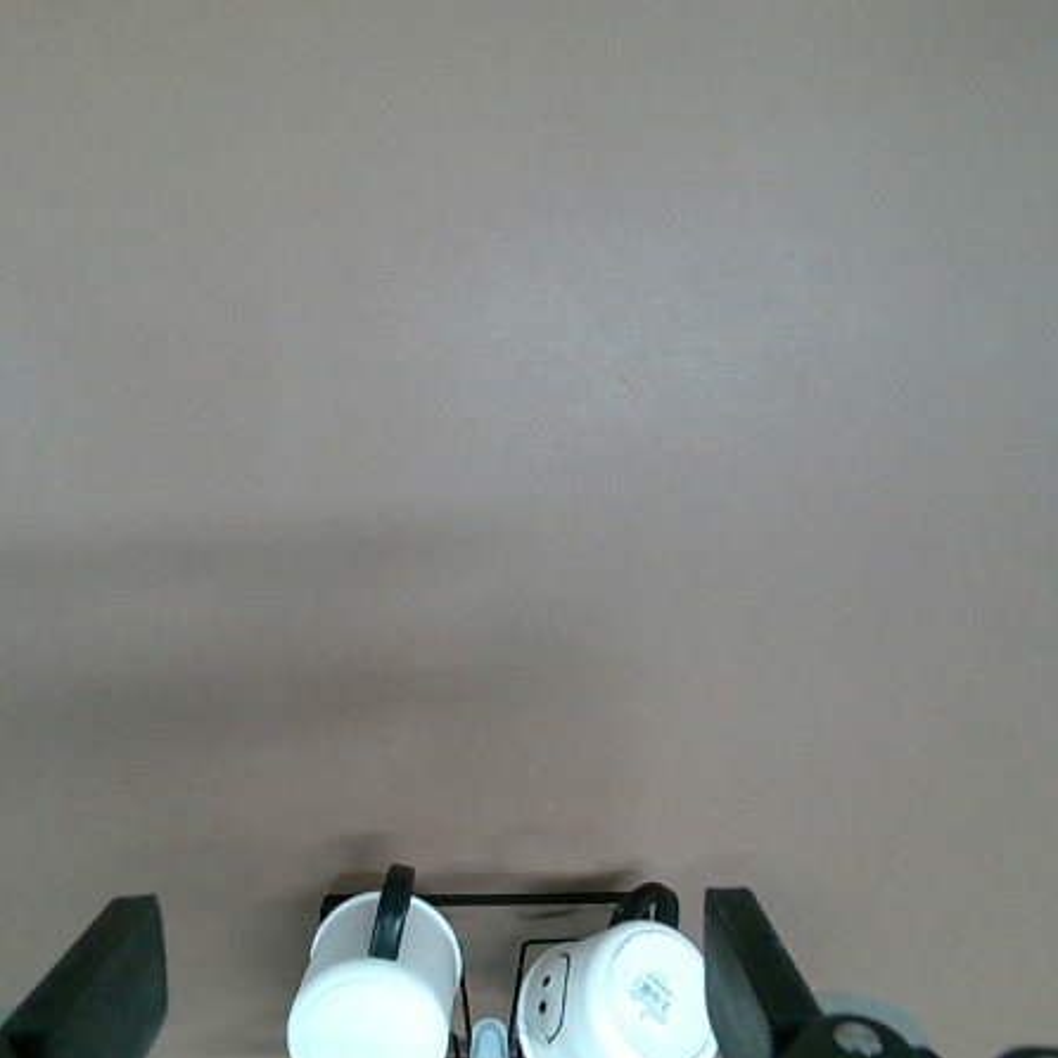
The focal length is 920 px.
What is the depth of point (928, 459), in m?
0.587
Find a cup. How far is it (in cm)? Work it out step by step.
Location: (366, 1030)
Edges: (309, 967), (449, 1012)
Span in pixels = sqrt((449 - 309)^2 + (1012 - 967)^2) = 147 px
Real span: about 7.8 cm
Distance = focal length * real span / span in pixels = 920 * 7.8 / 147 = 48.8 cm
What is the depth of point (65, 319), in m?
0.569
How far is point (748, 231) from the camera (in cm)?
56.4
